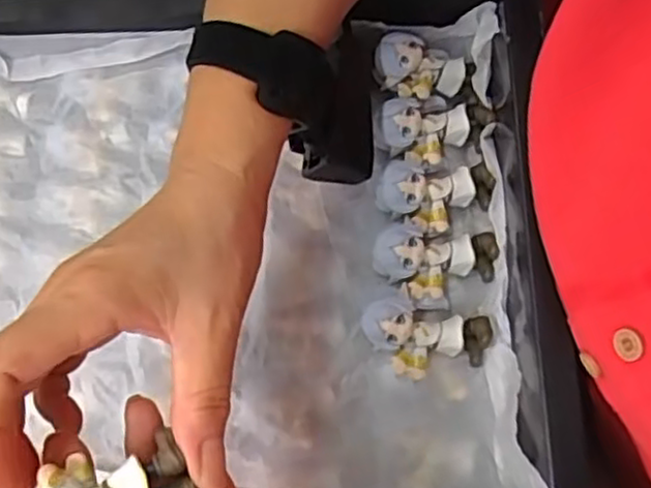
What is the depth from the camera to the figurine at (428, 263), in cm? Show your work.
Opposite edges: (373, 259), (495, 269)
True size across the line of sight: about 6.4 cm
Size in pixels = sqrt((495 - 373)^2 + (269 - 259)^2) = 122 px
Focal length: about 730 px
Depth = focal length * true size / size in pixels = 730 * 6.4 / 122 = 38.3 cm
